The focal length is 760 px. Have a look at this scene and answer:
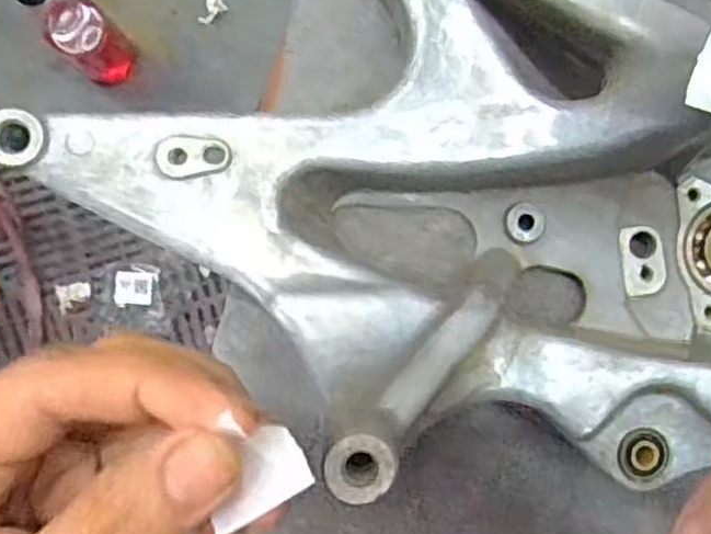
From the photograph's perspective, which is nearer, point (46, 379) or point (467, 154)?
point (46, 379)

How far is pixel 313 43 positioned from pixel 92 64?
48.3 cm

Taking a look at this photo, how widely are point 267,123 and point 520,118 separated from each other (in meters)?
0.099

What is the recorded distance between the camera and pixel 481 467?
0.345m

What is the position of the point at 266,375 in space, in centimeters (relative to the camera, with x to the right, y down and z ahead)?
(-3.8, 4.9, 35.0)

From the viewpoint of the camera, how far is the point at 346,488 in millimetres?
225

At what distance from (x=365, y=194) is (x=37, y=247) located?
1.819ft

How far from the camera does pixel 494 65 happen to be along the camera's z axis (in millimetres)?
295

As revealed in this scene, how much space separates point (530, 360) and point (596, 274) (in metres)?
0.069

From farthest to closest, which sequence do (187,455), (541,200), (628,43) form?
(541,200), (628,43), (187,455)

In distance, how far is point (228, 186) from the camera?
0.990ft

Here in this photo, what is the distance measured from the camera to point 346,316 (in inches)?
11.31

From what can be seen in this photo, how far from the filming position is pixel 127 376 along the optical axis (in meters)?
0.172

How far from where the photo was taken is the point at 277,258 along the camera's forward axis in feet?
0.985

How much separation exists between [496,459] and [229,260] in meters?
0.151

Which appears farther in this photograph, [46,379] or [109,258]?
[109,258]

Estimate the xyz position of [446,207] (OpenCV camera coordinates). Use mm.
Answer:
(41, -26, 338)

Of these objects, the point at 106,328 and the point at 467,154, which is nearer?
the point at 467,154

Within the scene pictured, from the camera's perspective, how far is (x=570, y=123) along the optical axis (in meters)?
0.286

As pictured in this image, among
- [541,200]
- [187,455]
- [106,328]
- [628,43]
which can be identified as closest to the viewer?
[187,455]

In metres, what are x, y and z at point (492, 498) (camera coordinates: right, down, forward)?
(0.063, 0.107, 0.345)

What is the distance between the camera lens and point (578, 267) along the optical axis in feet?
1.090

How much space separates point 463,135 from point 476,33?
1.63 inches
